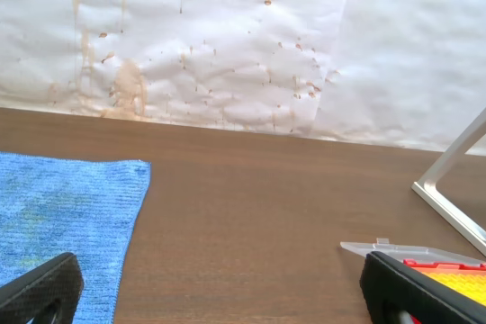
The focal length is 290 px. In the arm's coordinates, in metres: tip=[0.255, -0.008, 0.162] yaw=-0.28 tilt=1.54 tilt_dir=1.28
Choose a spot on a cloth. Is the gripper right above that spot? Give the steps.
Cloth: pixel (25, 208)
Going straight down, the gripper lands: below the picture
Gap right in the picture ≈ -0.212 m
Gap up in the picture ≈ 0.191 m
Picture right, in the arm's axes = (cos(yaw), sin(yaw)) = (cos(-0.28), sin(-0.28)) = (0.961, -0.276)
Picture up, in the arm's axes = (-sin(yaw), cos(yaw)) = (0.276, 0.961)
Move = gap right · picture right + gap up · picture up = -0.212 · (0.961, -0.276) + 0.191 · (0.276, 0.961) = (-0.151, 0.242) m
Target = tip + move = (0.255, -0.008) + (-0.151, 0.242) = (0.104, 0.234) m
Length of the move = √((-0.151)² + 0.242²) = 0.285 m
Lined up (within 0.02 m)? 0.285 ≥ 0.02, so no
